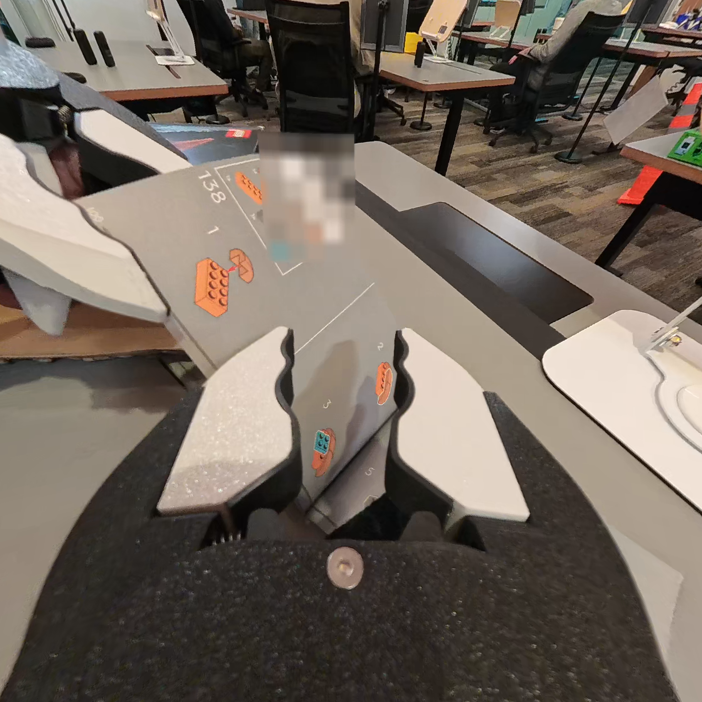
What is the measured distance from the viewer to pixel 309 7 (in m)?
1.475

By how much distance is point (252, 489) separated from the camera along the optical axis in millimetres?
65

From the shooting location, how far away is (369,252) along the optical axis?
0.381m

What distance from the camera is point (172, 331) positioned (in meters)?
0.114

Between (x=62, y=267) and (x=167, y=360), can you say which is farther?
(x=167, y=360)

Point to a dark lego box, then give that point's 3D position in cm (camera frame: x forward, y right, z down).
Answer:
[208, 141], at (38.6, -17.9, -26.3)

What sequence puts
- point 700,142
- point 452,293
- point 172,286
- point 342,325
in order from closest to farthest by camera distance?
point 172,286
point 342,325
point 452,293
point 700,142

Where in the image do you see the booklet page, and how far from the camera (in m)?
(316, 313), 0.166 m

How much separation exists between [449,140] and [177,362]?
2.506 meters

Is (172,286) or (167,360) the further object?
(167,360)

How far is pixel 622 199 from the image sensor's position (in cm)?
244.6

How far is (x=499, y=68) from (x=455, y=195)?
3.531 m

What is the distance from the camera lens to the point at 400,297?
0.331m

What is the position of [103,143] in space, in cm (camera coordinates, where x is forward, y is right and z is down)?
(12.7, -10.3, -8.6)

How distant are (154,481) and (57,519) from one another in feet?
0.627

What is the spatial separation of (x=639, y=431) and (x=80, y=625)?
0.323m

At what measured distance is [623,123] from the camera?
2954mm

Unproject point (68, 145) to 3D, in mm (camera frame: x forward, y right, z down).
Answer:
(144, -134, -97)

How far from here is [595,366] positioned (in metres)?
0.278
